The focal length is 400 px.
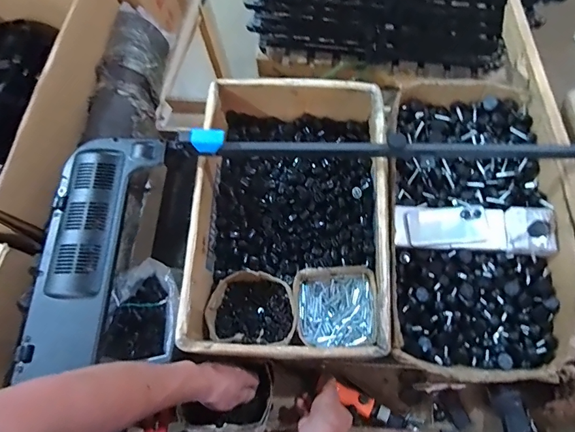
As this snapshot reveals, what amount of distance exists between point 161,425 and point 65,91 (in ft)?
2.096

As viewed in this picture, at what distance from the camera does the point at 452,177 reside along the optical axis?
0.821 meters

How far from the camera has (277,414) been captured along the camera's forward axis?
790 millimetres

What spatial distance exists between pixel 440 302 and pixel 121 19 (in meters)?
0.871

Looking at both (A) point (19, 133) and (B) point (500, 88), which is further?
(B) point (500, 88)

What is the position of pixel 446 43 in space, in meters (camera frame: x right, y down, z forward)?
(0.662, -0.715, 1.604)

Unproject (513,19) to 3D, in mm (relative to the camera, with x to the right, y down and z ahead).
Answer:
(497, -431, 836)

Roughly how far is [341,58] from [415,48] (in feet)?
1.035

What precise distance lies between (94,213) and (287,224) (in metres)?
0.349

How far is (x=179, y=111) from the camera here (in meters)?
1.084

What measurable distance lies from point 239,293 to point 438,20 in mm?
1386

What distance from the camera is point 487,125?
845 mm

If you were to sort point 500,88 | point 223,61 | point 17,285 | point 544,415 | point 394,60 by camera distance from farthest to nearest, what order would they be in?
point 394,60
point 223,61
point 500,88
point 544,415
point 17,285

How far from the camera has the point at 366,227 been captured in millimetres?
792

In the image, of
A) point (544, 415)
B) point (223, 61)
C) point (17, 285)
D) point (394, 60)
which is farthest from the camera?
point (394, 60)

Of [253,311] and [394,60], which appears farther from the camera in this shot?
[394,60]

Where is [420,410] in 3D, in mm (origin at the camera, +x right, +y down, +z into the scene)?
(263, 384, 768)

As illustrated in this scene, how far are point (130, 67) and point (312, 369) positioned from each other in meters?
0.714

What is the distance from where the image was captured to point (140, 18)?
0.860 metres

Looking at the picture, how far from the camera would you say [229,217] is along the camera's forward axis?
2.762ft

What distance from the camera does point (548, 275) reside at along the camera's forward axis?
2.391ft

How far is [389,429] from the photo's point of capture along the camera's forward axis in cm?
73.6
